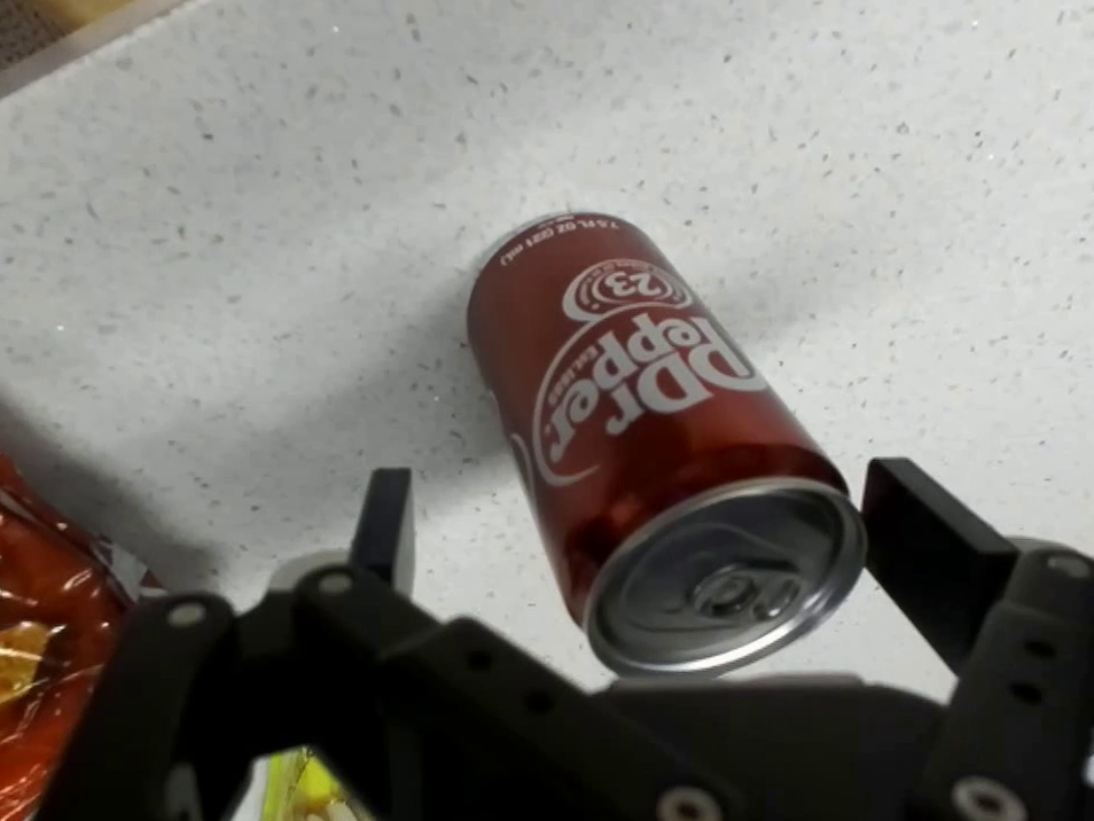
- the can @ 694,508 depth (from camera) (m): 0.140
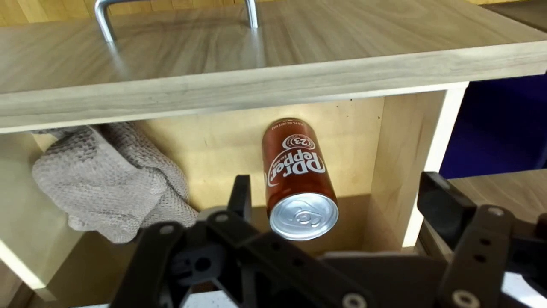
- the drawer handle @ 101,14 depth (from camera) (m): 0.195
